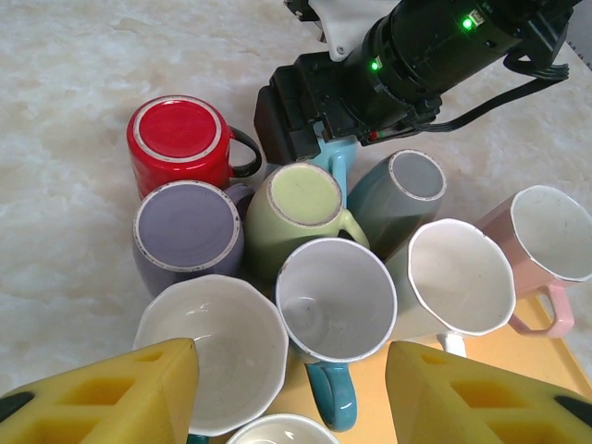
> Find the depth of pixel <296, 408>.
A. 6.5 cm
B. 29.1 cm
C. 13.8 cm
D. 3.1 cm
B
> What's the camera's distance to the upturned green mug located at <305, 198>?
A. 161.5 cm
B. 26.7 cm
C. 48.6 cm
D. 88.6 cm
B
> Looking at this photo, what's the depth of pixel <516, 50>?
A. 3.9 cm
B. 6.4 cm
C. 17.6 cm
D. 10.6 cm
C
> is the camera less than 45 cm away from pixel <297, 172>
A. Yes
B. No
A
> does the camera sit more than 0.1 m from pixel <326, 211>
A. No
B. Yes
B
